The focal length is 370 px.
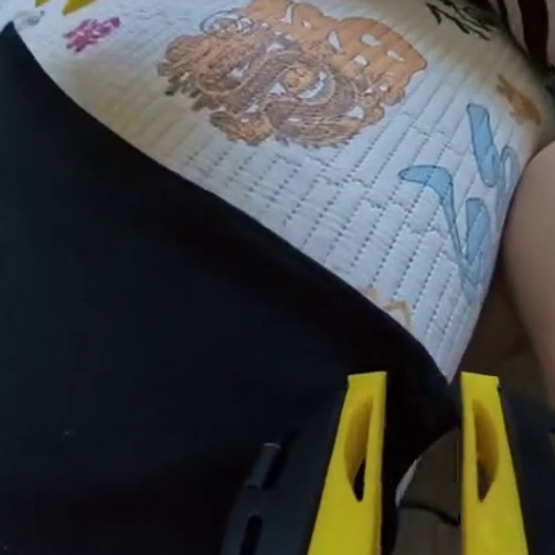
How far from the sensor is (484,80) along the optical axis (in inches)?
10.71

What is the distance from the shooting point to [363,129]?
0.749ft

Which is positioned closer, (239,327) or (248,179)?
(239,327)

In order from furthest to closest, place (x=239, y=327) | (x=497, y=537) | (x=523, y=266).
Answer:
(x=523, y=266) > (x=239, y=327) > (x=497, y=537)

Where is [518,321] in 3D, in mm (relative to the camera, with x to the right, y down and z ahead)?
(164, 25, 218)

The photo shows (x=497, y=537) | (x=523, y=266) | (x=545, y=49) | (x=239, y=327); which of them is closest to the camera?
(x=497, y=537)

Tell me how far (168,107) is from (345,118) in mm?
109

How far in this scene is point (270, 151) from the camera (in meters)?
0.215

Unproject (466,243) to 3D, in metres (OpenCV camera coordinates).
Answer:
(0.114, -0.025, 0.210)

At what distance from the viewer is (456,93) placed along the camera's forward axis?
25.7 centimetres

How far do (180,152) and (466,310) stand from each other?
0.633 ft

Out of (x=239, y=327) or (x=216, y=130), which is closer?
(x=239, y=327)

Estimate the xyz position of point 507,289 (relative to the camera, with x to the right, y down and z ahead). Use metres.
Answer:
(0.156, 0.003, 0.223)

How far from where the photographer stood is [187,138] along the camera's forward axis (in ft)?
0.713

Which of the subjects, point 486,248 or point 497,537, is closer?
point 497,537

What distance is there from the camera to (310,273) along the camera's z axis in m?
0.179

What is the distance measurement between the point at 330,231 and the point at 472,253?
0.093 metres

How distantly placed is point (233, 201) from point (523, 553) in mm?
191

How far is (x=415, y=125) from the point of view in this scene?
0.234 m

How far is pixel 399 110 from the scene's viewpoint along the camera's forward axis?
0.239 metres

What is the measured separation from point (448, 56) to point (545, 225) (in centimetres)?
18.6

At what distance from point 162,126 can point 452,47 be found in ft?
0.843

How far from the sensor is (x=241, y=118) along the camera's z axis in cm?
22.6
